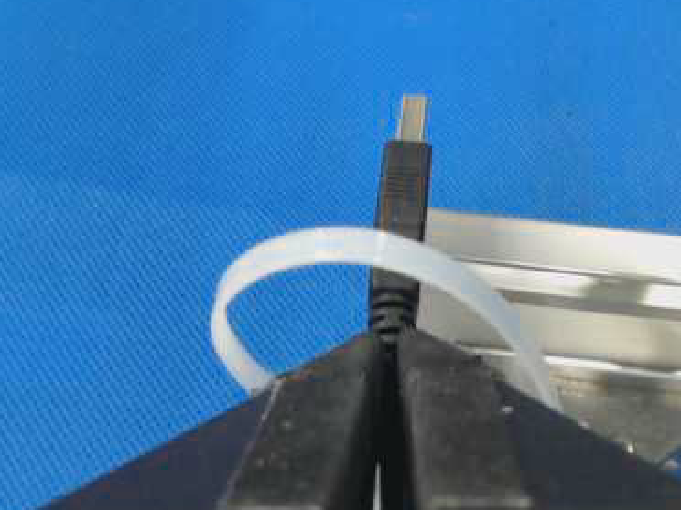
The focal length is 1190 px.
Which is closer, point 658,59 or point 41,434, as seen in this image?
point 41,434

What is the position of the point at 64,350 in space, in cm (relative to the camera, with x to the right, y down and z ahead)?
(-5.1, 1.8, 22.2)

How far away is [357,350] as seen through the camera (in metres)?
0.137

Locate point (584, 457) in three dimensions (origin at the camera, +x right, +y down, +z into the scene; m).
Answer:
(0.019, 0.016, 0.093)

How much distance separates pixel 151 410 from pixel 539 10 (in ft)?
0.447

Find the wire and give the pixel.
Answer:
(398, 203)

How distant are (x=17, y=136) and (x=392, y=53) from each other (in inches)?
3.31

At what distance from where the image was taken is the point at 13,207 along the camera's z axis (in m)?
0.242

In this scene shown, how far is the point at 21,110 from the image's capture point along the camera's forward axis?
258mm

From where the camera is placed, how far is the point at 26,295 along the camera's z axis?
0.229 meters

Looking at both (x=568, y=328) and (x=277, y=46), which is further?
(x=277, y=46)

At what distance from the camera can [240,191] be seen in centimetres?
24.7

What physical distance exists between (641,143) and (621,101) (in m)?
0.013

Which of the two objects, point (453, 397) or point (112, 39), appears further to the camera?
point (112, 39)

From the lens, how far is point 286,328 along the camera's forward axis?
22.7cm

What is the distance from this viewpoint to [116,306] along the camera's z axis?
0.750ft

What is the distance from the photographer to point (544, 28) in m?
0.279
